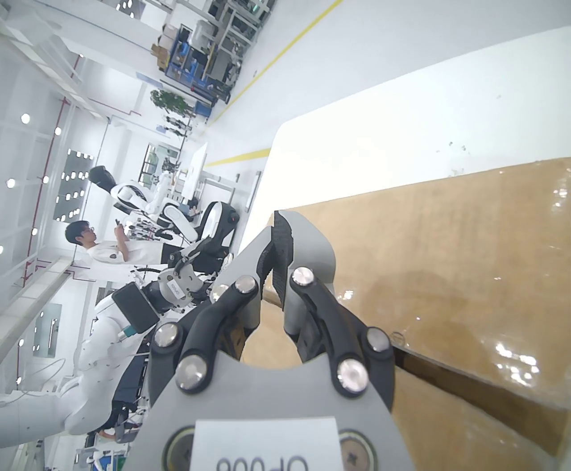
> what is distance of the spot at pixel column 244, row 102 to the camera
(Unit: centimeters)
Roughly 358.9 cm.
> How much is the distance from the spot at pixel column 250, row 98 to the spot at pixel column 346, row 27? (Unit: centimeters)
Estimated: 203.8 cm.
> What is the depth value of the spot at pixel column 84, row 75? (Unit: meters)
Maybe 5.912 m.
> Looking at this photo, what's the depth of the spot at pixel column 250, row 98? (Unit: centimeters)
Approximately 338.3 cm.
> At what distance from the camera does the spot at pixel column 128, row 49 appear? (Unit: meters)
That's 5.116 m.
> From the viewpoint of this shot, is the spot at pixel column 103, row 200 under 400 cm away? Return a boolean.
False
